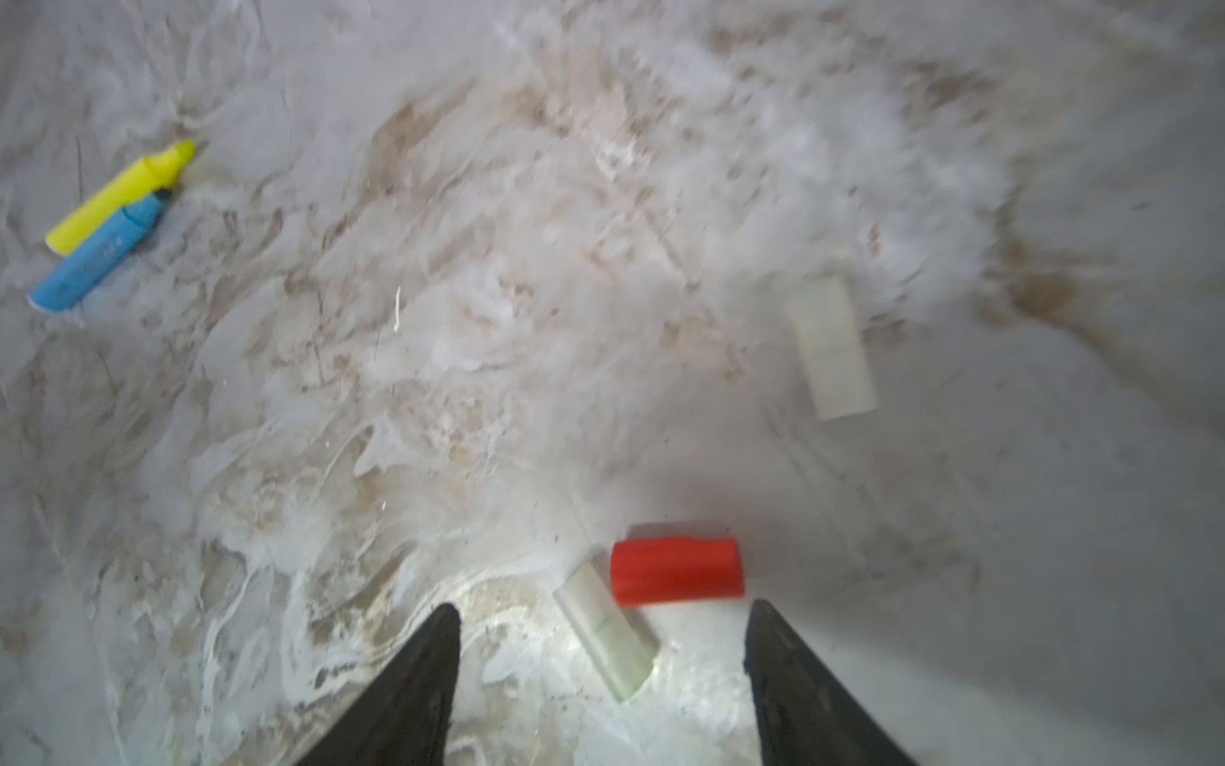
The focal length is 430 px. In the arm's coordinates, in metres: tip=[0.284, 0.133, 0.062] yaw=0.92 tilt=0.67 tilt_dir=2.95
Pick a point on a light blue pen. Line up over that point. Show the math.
Light blue pen: pixel (100, 256)
Where the gripper would land: (645, 578)
Offset right in the image ≈ -0.315 m
Offset up in the image ≈ 0.131 m
Image right, in the arm's axes = (cos(yaw), sin(yaw)) = (cos(0.92), sin(0.92)) = (0.606, 0.796)
Image up, in the arm's axes = (-sin(yaw), cos(yaw)) = (-0.796, 0.606)
Move = offset right × image right + offset up × image up = -0.315 × (0.606, 0.796) + 0.131 × (-0.796, 0.606) = (-0.295, -0.171) m
Goal = tip + move = (0.284, 0.133) + (-0.295, -0.171) = (-0.011, -0.038) m
Length of the move = √((-0.295)² + (-0.171)²) = 0.341 m
Lined up already (within 0.02 m)? 0.341 ≥ 0.02, so no
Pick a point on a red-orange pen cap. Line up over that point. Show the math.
Red-orange pen cap: pixel (677, 569)
Where the gripper would land: (645, 578)
Offset right in the image ≈ 0.009 m
Offset up in the image ≈ 0.003 m
Image right, in the arm's axes = (cos(yaw), sin(yaw)) = (cos(0.92), sin(0.92)) = (0.606, 0.796)
Image up, in the arm's axes = (-sin(yaw), cos(yaw)) = (-0.796, 0.606)
Move = offset right × image right + offset up × image up = 0.009 × (0.606, 0.796) + 0.003 × (-0.796, 0.606) = (0.003, 0.009) m
Goal = tip + move = (0.284, 0.133) + (0.003, 0.009) = (0.287, 0.142) m
Length of the move = √(0.003² + 0.009²) = 0.009 m
Lined up already (within 0.02 m)? 0.009 < 0.02, so yes
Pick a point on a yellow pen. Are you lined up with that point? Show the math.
Yellow pen: pixel (122, 196)
Where the gripper would land: (645, 578)
Offset right in the image ≈ -0.290 m
Offset up in the image ≈ 0.158 m
Image right, in the arm's axes = (cos(yaw), sin(yaw)) = (cos(0.92), sin(0.92)) = (0.606, 0.796)
Image up, in the arm's axes = (-sin(yaw), cos(yaw)) = (-0.796, 0.606)
Move = offset right × image right + offset up × image up = -0.290 × (0.606, 0.796) + 0.158 × (-0.796, 0.606) = (-0.302, -0.135) m
Goal = tip + move = (0.284, 0.133) + (-0.302, -0.135) = (-0.018, -0.002) m
Length of the move = √((-0.302)² + (-0.135)²) = 0.331 m
Lined up (within 0.02 m)? 0.331 ≥ 0.02, so no
